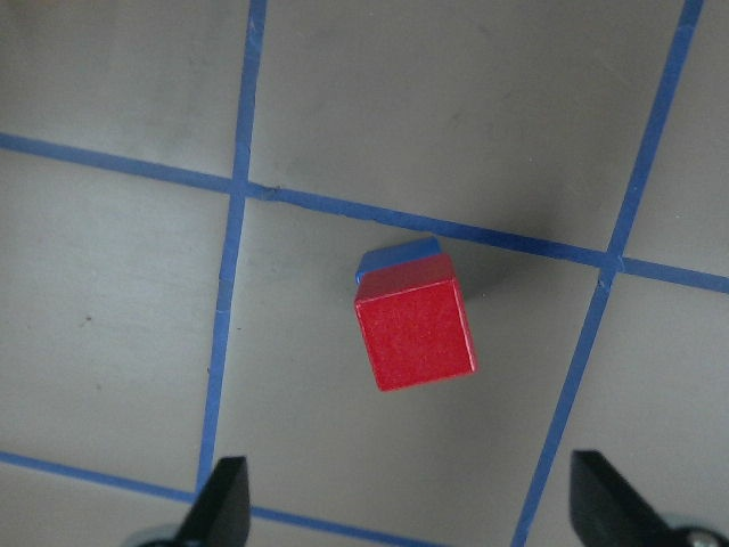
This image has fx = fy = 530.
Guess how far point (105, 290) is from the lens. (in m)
0.356 meters
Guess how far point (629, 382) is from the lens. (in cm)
34.6 centimeters
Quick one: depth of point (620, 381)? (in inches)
13.6 inches
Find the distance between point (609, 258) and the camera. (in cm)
32.5 centimeters
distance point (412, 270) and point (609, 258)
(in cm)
13.8 centimeters
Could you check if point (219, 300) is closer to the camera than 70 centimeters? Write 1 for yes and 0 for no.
1
